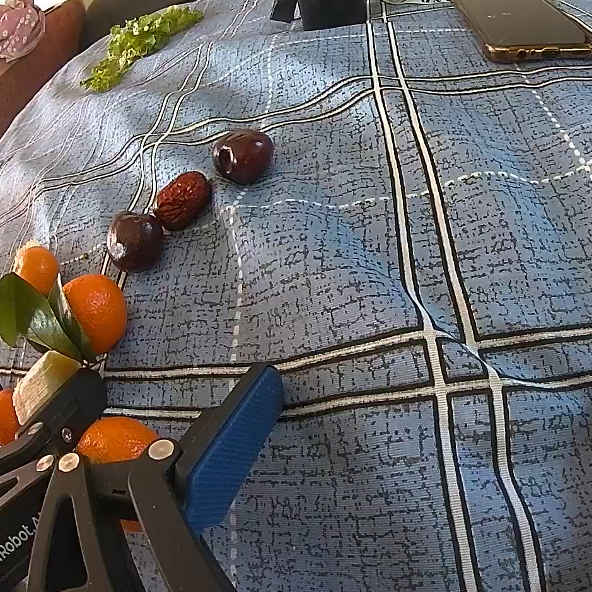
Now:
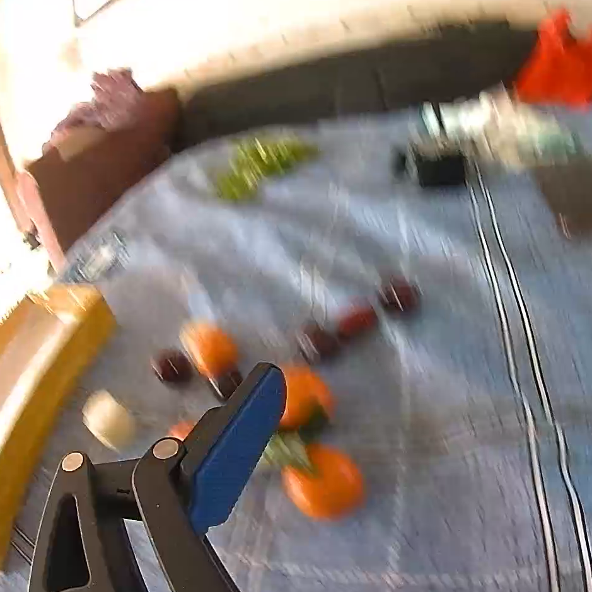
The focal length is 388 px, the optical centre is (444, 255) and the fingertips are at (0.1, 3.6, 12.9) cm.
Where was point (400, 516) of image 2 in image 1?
[234, 528]
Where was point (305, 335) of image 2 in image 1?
[114, 228]
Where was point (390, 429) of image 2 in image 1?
[211, 365]
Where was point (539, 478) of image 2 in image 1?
[454, 471]
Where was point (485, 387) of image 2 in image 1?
[356, 291]
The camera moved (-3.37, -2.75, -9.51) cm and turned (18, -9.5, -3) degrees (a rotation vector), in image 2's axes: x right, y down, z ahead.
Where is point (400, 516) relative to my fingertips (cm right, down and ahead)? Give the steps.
Same point in image 1: (234, 528)
Lens distortion: large, but it has little effect on this depth
With the camera's turn undone = (234, 528) rotated by (-18, 9.5, 3) degrees = (238, 714)
Parallax in y = 714 - 516 = 198 px
Pixels from centre = 714 - 255 = 459 px
Depth = (focal length * move down - pixels from centre * move ahead) / parallax = (388 * (-2.75) - 459 * (-9.51)) / 198 = (-1067 - (-4365.09)) / 198 = 3298.09 / 198 = 16.7 cm
Right of the camera: about -2.3 cm
Down from the camera: about 13.6 cm
Offset = (right, down, depth) - fingertips = (-2.3, 13.6, 16.7) - (0.1, 3.6, 12.9) = (-2.4, 10.0, 3.8) cm
Between the fingers? no
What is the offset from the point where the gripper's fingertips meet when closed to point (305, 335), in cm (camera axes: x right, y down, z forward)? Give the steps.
Same point in image 1: (114, 228)
Lens distortion: too large to triangulate
Estimated depth: about 24.4 cm
Right of the camera: about -9.3 cm
Down from the camera: about 5.4 cm
Offset = (right, down, depth) - fingertips = (-9.3, 5.4, 24.4) - (0.1, 3.6, 12.9) = (-9.4, 1.8, 11.5) cm
Between the fingers? no
